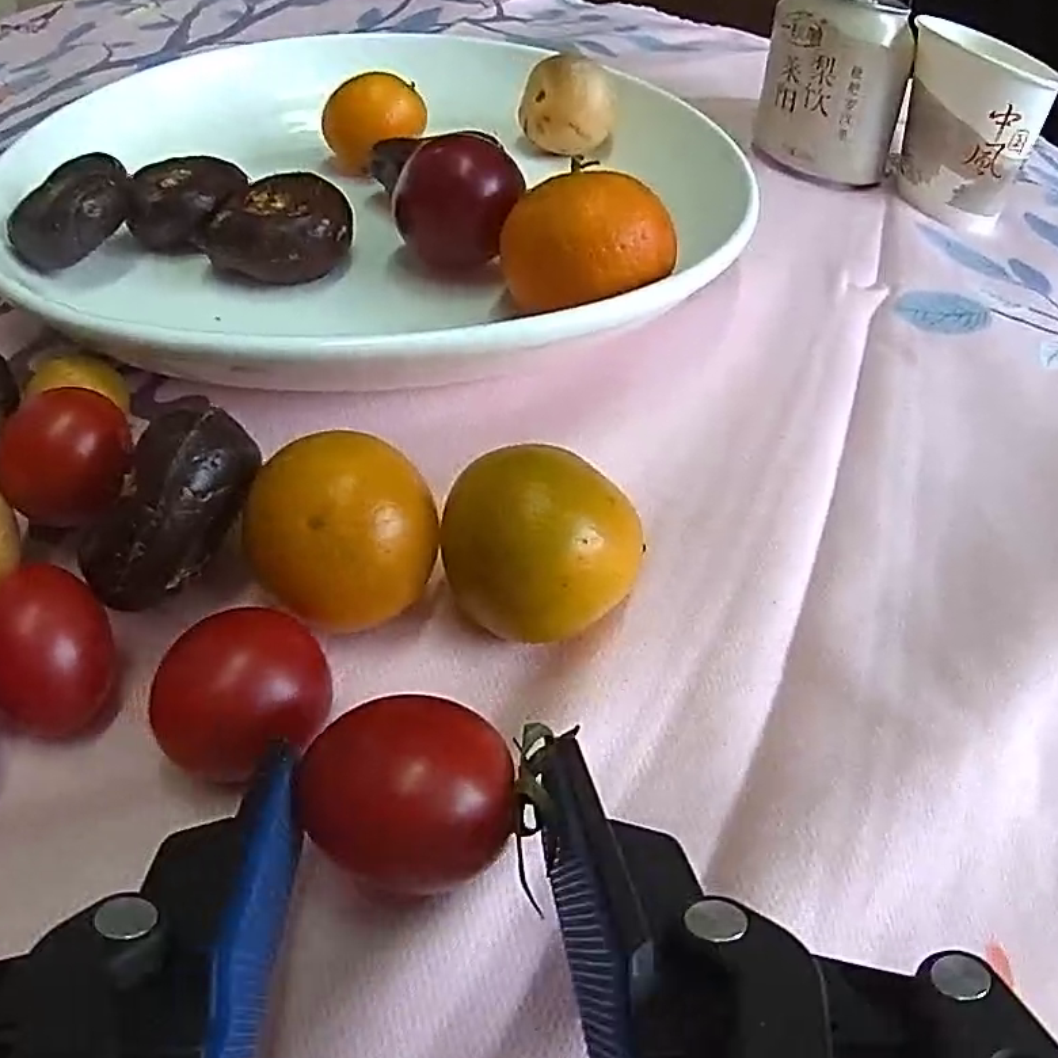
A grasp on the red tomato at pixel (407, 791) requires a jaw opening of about 3.1 cm.
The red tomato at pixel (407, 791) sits 11.0 cm from the camera.
